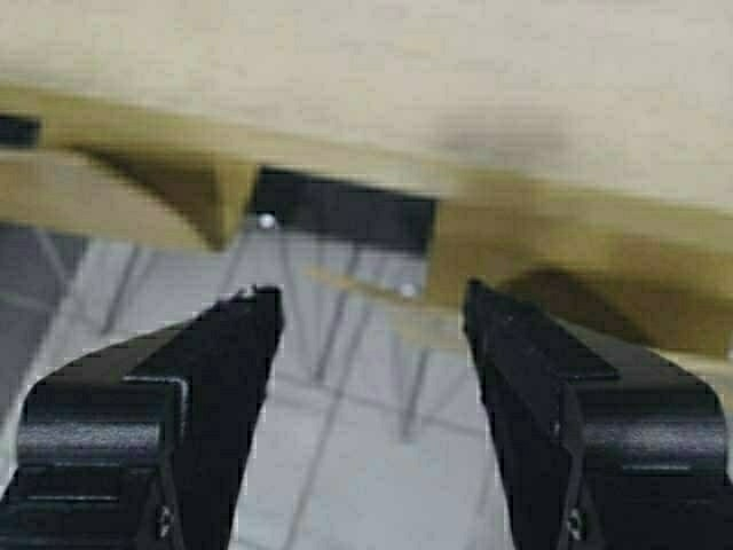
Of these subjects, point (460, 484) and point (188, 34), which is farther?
point (460, 484)

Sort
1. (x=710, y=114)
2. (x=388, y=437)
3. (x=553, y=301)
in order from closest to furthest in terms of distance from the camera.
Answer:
(x=710, y=114), (x=553, y=301), (x=388, y=437)

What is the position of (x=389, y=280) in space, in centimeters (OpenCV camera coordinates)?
(-1.8, 4.4, 136.3)

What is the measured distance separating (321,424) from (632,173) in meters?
0.833

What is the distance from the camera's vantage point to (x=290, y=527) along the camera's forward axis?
4.006 ft

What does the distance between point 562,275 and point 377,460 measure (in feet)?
1.659

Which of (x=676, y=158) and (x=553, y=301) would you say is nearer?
(x=676, y=158)

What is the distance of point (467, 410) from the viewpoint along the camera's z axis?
4.096 feet

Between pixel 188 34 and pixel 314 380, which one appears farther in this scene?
pixel 314 380

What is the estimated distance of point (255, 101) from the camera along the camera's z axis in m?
0.692

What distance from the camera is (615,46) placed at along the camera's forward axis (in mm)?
630

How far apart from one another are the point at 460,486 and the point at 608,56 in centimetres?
79.6

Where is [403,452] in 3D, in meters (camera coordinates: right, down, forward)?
(0.007, 0.328, 1.238)

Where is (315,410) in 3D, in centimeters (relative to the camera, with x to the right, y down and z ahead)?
(-14.6, 26.9, 128.9)

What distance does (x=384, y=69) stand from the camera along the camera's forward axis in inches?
26.96

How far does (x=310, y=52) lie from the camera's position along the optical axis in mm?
704

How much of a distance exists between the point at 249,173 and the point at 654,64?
0.606 metres

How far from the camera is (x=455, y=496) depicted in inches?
47.25

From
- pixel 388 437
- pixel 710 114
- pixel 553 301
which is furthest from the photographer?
pixel 388 437

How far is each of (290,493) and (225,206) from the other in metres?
0.518

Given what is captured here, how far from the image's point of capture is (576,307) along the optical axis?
90.6cm

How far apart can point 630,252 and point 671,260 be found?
52 mm

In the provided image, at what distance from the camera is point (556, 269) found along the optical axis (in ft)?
3.055
